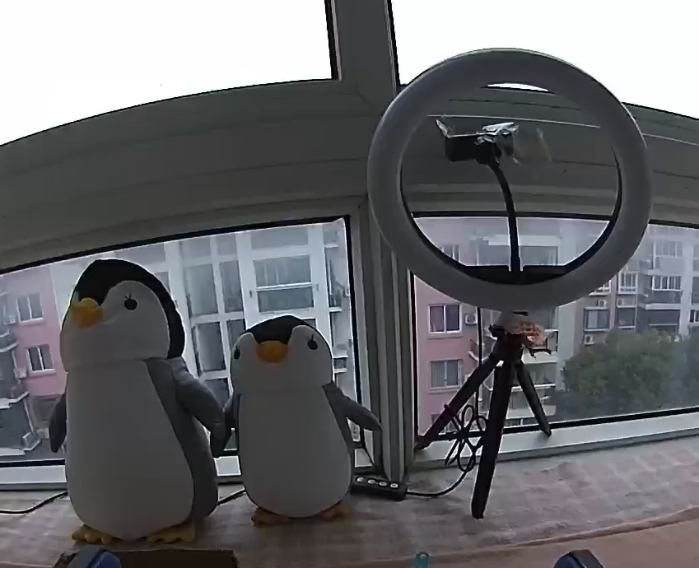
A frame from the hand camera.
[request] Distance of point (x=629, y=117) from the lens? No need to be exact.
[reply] That's 362 millimeters.
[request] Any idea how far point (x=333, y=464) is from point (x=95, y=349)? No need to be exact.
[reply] They're about 273 millimeters apart.
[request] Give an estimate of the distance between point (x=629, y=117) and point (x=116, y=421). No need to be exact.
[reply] Best guess: 552 millimeters.
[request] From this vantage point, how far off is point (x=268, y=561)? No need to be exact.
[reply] Somewhere near 434 millimeters.
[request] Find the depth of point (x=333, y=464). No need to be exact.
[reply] I'd say 502 millimeters.
